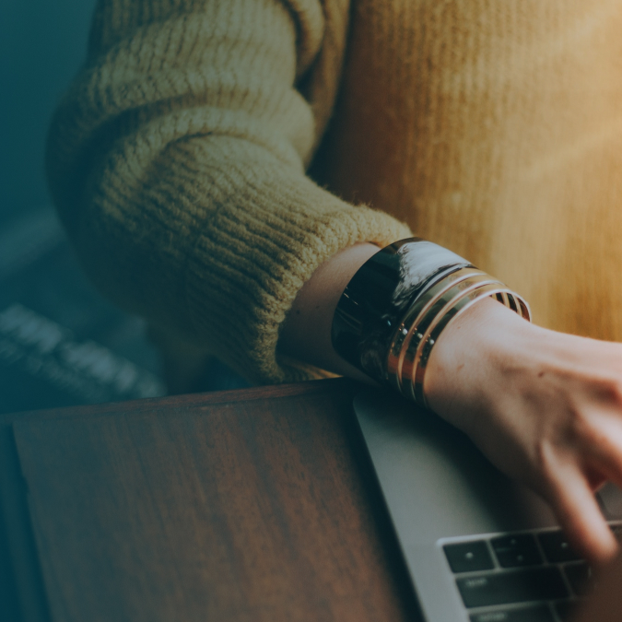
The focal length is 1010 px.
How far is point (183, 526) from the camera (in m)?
0.336
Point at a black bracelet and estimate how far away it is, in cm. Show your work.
Location: (408, 310)
Edge pixels: (339, 356), (472, 265)
Apparent size = sqrt((472 - 339)^2 + (356 - 265)^2) = 161 px
Physical size ≈ 6.3 cm
Depth = focal length * physical size / apparent size = 1010 * 6.3 / 161 = 39.5 cm
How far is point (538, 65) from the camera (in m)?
0.570
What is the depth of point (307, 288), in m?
0.426
